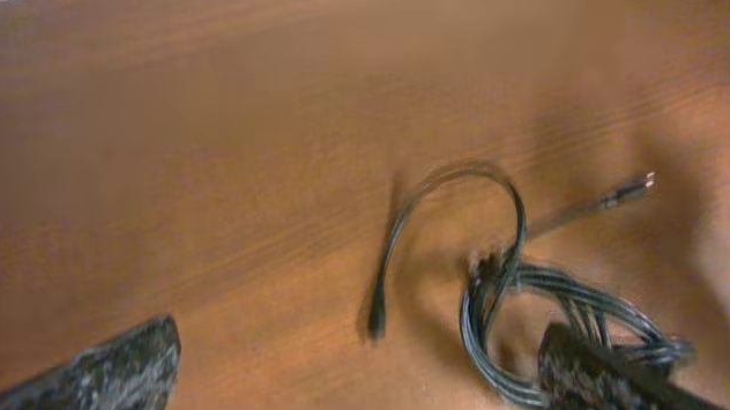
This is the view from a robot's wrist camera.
Of the spot at (203, 296) and the spot at (363, 32), the one nearer the lens is the spot at (203, 296).
Between the spot at (27, 298) and the spot at (318, 54), the one lying at greater depth is the spot at (318, 54).
The distance of the spot at (281, 222) from the spot at (203, 296) is about 0.087 m.
The depth at the spot at (281, 222) is 0.335 m.
The photo places the spot at (717, 374) at a depth of 0.305 m.
In this image, the depth of the spot at (270, 298) is roughly 0.308 m.
